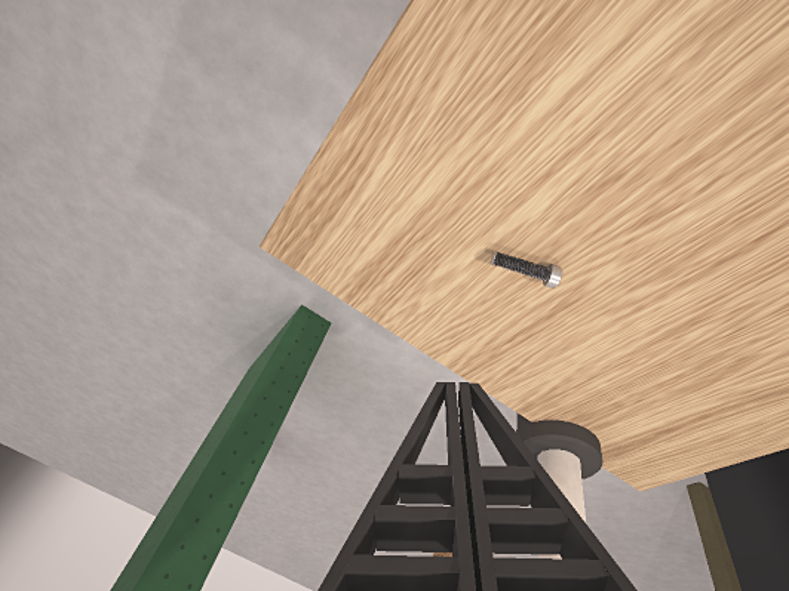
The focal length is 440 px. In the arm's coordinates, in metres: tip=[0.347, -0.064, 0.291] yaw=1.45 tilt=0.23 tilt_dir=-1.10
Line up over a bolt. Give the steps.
Bolt: pixel (530, 268)
Spot straight below the gripper: (507, 59)
Offset right in the picture ≈ 0.038 m
Offset up in the picture ≈ -0.149 m
Picture right, in the arm's axes = (cos(yaw), sin(yaw)) = (cos(1.45), sin(1.45)) = (0.121, 0.993)
Picture up, in the arm's axes = (-sin(yaw), cos(yaw)) = (-0.993, 0.121)
Move = offset right * picture right + offset up * picture up = 0.038 * (0.121, 0.993) + (-0.149) * (-0.993, 0.121) = (0.153, 0.020) m
New position = tip + move = (0.347, -0.064) + (0.153, 0.020) = (0.500, -0.044) m
Distance to move = sqrt(0.153^2 + 0.020^2) = 0.154 m
Lined up before the move (within 0.02 m)? 0.154 >= 0.02, so no
